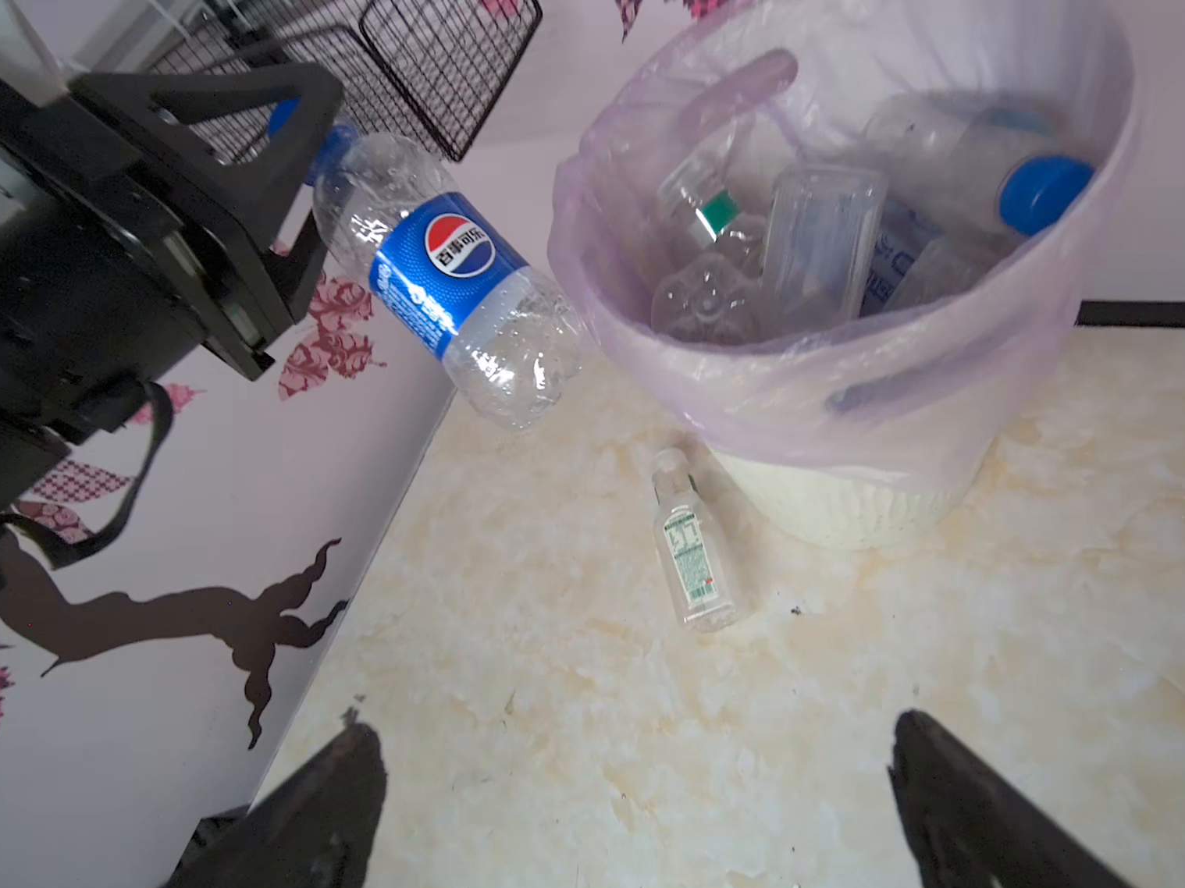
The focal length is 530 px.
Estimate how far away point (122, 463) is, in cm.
52.2
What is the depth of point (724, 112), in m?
0.369
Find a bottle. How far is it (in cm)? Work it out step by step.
Location: (410, 239)
Opposite edges: (403, 321), (496, 233)
Apparent span = √((496 - 403)² + (321 - 233)²) = 128 px
Physical span ≈ 5.1 cm
Depth = focal length · physical span / apparent span = 530 · 5.1 / 128 = 21.1 cm
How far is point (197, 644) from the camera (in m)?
0.598
